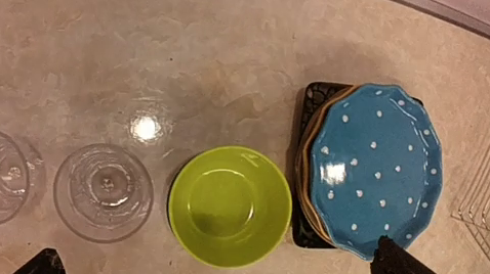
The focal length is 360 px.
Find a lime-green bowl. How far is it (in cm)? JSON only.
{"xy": [229, 197], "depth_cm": 35.3}
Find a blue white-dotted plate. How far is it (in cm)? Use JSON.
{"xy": [374, 151], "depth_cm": 37.6}
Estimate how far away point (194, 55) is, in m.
0.406
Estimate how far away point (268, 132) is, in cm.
40.9
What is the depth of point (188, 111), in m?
0.394
